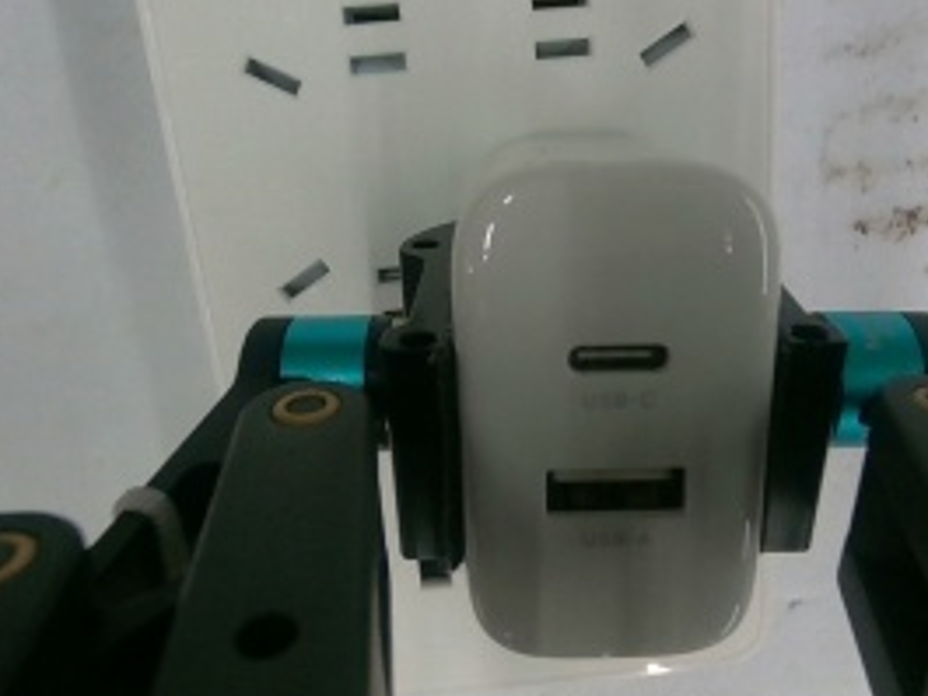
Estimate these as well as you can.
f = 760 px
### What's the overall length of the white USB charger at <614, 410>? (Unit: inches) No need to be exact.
2

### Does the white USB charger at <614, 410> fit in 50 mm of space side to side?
Yes.

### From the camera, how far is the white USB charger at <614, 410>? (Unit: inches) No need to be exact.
3

